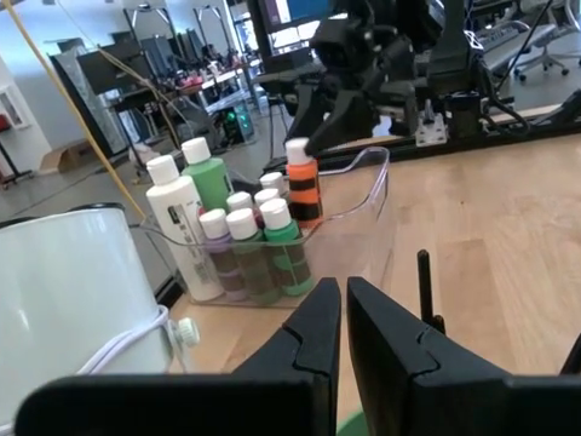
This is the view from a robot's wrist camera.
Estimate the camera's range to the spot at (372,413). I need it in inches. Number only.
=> 3.1
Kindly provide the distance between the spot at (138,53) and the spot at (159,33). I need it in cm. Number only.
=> 66.3
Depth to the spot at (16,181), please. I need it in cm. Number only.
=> 542.0
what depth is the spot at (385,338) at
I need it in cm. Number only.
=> 6.9
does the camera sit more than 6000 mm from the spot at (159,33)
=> no
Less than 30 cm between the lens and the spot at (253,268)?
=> no
